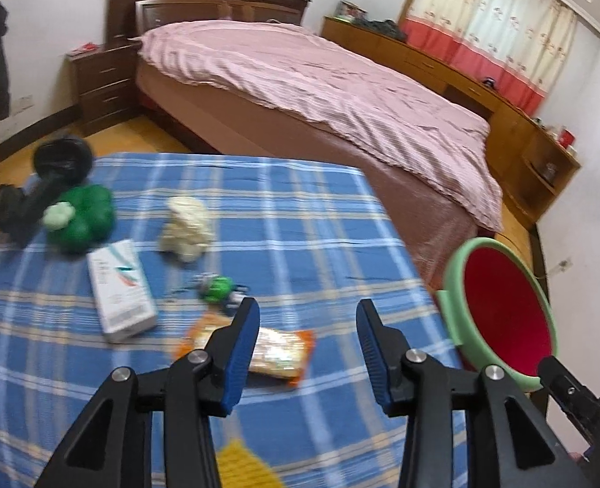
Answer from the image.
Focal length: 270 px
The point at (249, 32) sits 1448 mm from the camera.
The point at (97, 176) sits 289 mm from the camera.
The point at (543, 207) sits 1621 mm from the camera.
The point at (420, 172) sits 692 mm from the camera.
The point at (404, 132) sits 746 mm from the camera.
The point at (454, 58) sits 2151 mm from the camera.
